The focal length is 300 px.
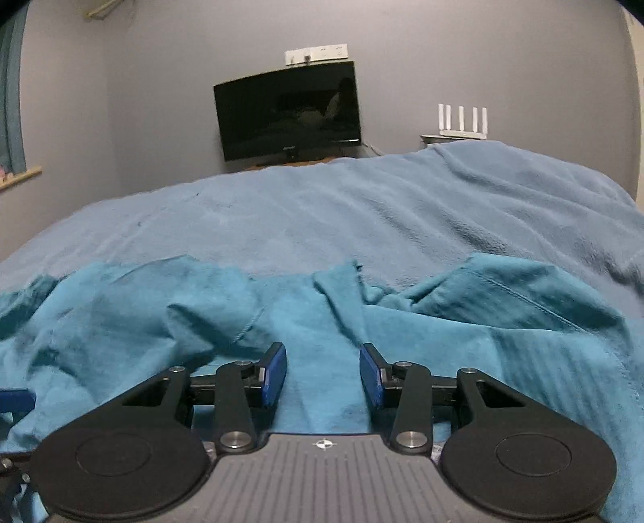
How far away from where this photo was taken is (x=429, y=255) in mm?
288

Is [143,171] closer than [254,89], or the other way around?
[254,89]

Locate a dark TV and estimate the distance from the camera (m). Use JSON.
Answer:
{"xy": [287, 114], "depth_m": 1.369}

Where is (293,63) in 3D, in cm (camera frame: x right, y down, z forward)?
(-19.7, -124.3, 136.1)

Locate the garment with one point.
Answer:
[141, 314]

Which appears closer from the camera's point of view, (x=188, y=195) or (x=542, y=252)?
(x=542, y=252)

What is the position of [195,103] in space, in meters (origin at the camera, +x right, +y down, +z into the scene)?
(-0.838, -1.132, 1.516)

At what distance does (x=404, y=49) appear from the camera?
1.205m

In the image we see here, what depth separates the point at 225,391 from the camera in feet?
0.261

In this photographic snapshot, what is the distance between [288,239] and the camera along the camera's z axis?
1.170 feet

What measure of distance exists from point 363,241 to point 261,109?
1.407m

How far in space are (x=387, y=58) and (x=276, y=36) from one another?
25.71 inches

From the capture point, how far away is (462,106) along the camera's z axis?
1290 millimetres

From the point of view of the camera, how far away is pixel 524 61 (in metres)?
1.060

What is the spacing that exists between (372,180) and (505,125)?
4.438 ft

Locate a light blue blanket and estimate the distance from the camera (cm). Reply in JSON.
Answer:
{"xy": [362, 209], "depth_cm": 41.3}

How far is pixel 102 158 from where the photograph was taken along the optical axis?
160.5 centimetres

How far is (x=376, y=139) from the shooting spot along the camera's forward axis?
147.0 centimetres

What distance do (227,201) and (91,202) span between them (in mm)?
1873

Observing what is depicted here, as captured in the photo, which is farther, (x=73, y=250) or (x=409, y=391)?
(x=73, y=250)

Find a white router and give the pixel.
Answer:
[463, 134]

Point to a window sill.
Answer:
(19,176)
